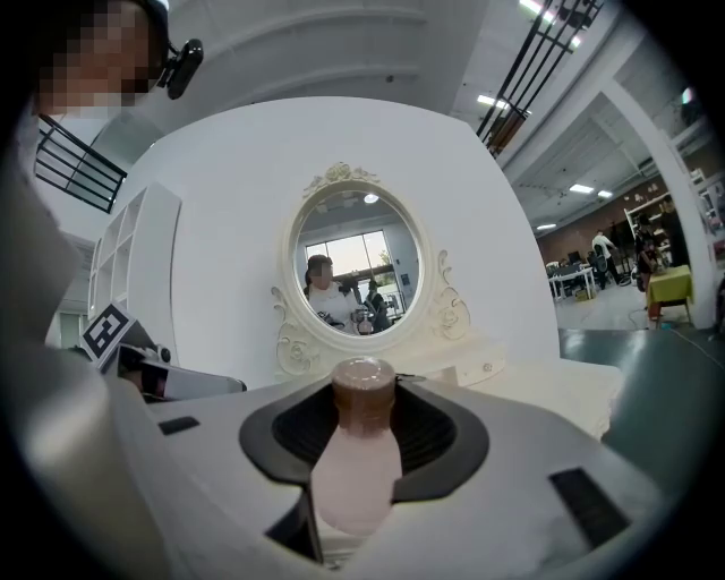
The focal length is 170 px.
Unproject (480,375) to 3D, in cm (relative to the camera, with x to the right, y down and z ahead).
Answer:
(33.0, 24.8, 39.2)

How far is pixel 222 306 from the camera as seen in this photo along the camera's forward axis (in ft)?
1.772

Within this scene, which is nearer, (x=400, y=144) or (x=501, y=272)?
(x=501, y=272)

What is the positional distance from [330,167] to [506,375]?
1.000 m

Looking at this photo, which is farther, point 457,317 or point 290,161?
point 290,161

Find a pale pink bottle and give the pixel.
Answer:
(360, 466)

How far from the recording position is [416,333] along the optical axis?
52.9 centimetres

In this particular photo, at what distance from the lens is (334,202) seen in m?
0.634

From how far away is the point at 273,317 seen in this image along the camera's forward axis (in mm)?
537

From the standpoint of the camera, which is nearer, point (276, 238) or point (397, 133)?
point (276, 238)

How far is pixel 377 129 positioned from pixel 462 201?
541 millimetres

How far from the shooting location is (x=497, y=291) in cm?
55.0

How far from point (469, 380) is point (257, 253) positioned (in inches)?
31.65

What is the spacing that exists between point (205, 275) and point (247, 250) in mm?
235

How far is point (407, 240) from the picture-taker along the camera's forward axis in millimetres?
610

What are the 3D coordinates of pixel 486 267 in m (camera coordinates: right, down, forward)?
(0.467, -0.072, 0.562)

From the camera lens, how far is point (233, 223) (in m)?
0.588

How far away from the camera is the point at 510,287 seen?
21.97 inches
